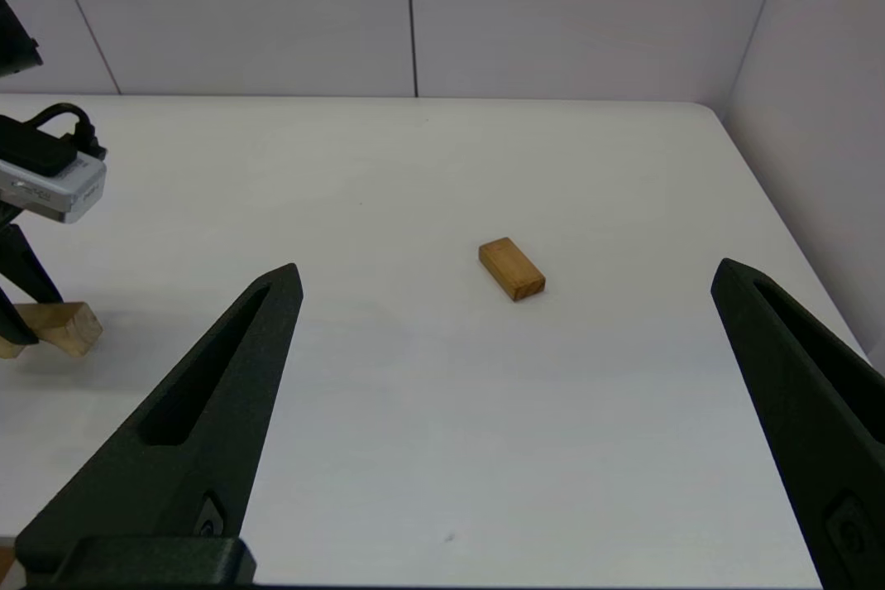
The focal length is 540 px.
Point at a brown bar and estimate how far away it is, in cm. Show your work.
Location: (511, 268)
Edges: (495, 282), (525, 256)
Size in the image = sqrt((525 - 495)^2 + (282 - 256)^2) = 40 px
Physical size ≈ 3.3 cm
Distance = focal length * physical size / size in the image = 540 * 3.3 / 40 = 44.5 cm
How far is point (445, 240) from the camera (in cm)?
48.3
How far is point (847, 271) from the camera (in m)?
0.432
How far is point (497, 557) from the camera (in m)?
0.285
